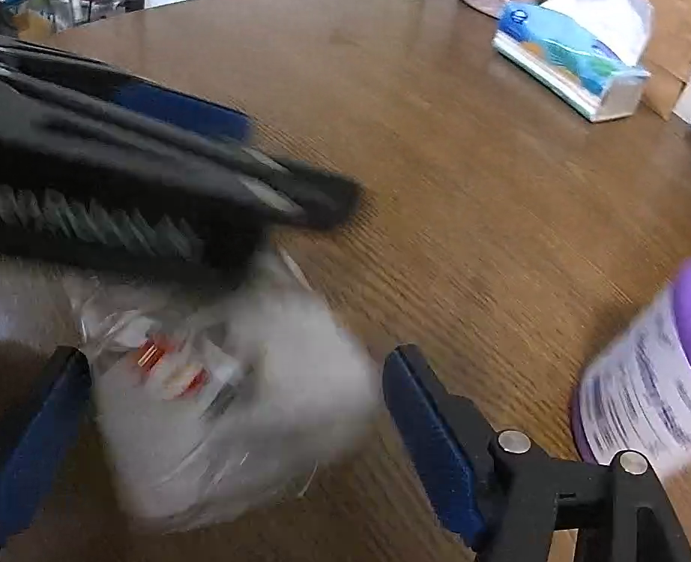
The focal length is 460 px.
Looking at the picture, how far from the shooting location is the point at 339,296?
18.1 centimetres

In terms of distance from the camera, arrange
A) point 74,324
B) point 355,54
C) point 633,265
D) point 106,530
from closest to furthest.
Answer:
point 106,530, point 74,324, point 633,265, point 355,54

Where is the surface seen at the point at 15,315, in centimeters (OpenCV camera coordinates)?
(-12.2, 1.7, 14.0)

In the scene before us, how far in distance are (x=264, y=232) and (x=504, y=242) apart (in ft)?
0.523

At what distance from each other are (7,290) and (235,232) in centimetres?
12.2

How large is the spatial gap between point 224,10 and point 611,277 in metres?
0.381

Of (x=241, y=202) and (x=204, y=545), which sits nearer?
(x=241, y=202)

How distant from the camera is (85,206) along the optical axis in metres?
0.069

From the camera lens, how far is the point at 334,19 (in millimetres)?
384

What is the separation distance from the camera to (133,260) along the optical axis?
3.14 inches

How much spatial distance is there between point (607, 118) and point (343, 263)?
12.89 inches

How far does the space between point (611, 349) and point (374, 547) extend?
110 mm

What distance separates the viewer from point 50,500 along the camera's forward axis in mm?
107

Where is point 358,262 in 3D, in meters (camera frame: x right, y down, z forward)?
(0.006, -0.007, 0.194)

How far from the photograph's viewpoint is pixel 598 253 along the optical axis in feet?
0.769

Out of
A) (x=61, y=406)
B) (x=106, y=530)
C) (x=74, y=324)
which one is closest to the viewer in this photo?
(x=61, y=406)

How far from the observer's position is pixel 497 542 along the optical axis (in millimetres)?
59

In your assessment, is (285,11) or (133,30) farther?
(285,11)

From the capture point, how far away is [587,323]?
199 millimetres

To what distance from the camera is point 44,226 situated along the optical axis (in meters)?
0.065

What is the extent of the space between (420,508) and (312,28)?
36.9cm

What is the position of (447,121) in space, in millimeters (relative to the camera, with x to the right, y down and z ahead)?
(71, -102, 288)

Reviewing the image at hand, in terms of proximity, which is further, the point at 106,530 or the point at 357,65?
the point at 357,65
